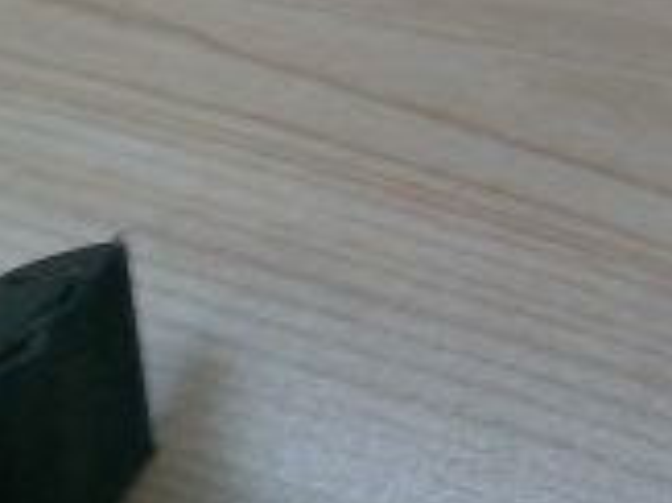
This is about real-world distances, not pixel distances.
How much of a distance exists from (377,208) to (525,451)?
0.03m

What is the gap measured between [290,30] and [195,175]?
0.02 metres

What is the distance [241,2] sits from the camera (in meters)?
0.13

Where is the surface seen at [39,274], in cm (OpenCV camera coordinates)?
(-2.4, 0.2, 8.0)

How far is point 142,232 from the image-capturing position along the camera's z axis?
11.3 centimetres

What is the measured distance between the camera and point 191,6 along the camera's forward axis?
12.7 cm

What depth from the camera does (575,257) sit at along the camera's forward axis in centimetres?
10.2

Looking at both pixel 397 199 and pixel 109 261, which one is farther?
pixel 397 199

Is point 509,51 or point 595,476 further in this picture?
point 509,51

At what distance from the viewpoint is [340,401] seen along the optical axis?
0.10m

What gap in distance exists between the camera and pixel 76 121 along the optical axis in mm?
122

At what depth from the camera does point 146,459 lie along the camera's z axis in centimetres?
10.0

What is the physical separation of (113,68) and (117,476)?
5.8 centimetres

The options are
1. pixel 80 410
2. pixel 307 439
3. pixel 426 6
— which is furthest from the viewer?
pixel 426 6

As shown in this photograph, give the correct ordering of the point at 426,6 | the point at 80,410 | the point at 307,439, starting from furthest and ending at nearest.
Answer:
the point at 426,6
the point at 307,439
the point at 80,410

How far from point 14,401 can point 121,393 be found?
15 mm

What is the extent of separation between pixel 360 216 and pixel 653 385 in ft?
0.13

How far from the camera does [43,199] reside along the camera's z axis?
117 mm

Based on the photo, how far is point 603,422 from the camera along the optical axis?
0.09m

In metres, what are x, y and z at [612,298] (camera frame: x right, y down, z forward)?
(0.032, 0.006, 0.100)

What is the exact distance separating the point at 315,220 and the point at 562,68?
0.04m

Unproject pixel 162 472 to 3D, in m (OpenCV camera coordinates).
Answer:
(-0.018, 0.023, 0.100)
